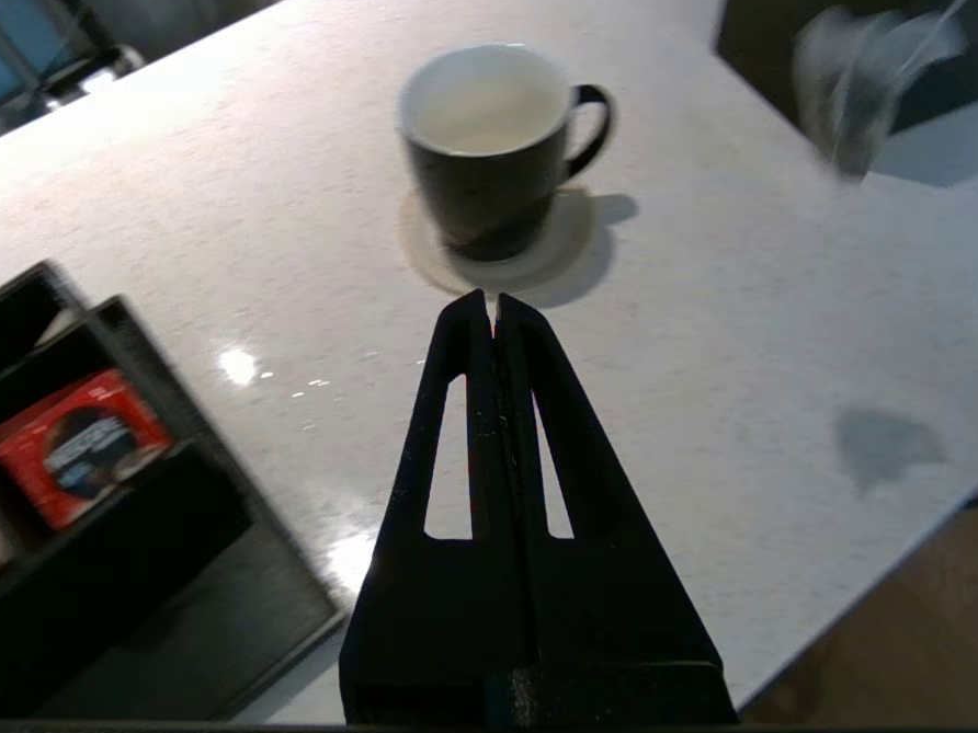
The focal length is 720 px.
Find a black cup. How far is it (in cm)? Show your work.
Position in the image: (489, 101)
Opposite edges: (430, 212), (547, 60)
Size in the image = sqrt((547 - 430)^2 + (212 - 60)^2) = 192 px
Physical size: about 10.2 cm
Distance from the camera = focal length * physical size / size in the image = 720 * 10.2 / 192 = 38.2 cm
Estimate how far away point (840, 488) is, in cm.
34.5
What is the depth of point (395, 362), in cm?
41.1
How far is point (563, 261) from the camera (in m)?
0.44
